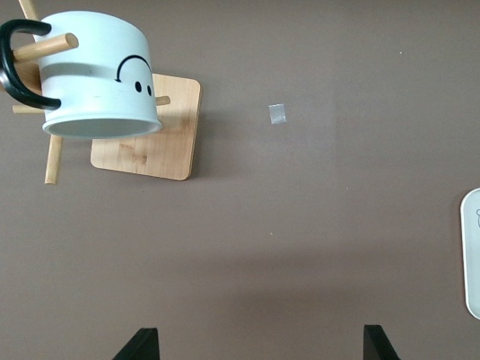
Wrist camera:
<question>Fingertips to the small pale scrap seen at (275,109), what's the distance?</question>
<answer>About 44.1 centimeters.</answer>
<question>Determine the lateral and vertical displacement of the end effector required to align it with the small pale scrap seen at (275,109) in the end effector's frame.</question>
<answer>0.6 centimeters left / 17.5 centimeters up.</answer>
